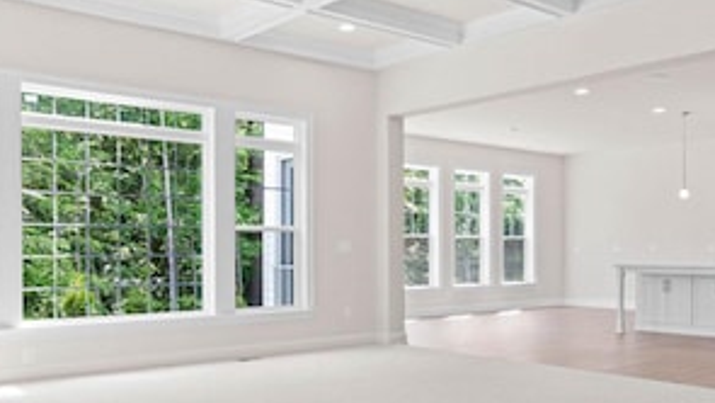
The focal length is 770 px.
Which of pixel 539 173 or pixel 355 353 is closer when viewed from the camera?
pixel 355 353

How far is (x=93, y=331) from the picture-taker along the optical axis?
6365mm

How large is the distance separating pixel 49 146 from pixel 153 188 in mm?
921

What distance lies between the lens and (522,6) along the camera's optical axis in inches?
232

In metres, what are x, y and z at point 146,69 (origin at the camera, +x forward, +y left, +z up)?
(6.78, 1.78, 1.12)

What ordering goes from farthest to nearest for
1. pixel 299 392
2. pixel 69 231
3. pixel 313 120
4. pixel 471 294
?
1. pixel 471 294
2. pixel 313 120
3. pixel 69 231
4. pixel 299 392

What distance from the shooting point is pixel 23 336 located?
6.02 m

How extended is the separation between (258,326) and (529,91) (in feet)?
10.8

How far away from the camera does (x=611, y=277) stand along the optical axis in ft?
43.1

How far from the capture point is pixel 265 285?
7661 mm

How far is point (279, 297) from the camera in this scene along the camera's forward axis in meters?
7.73

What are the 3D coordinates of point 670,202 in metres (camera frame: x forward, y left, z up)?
(12.25, -5.09, -0.02)

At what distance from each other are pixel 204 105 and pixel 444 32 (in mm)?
2250

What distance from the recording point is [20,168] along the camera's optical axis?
612cm

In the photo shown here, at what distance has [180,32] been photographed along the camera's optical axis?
6.91 meters

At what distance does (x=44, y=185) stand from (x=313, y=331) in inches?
111

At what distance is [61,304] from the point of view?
6.41 metres

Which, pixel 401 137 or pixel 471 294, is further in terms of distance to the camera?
pixel 471 294

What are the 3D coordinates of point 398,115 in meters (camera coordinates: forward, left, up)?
(8.05, -0.44, 0.89)

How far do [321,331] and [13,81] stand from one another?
3553 millimetres

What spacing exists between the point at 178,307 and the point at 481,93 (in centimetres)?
334

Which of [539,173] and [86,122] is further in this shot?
[539,173]

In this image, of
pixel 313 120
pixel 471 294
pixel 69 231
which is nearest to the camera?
pixel 69 231
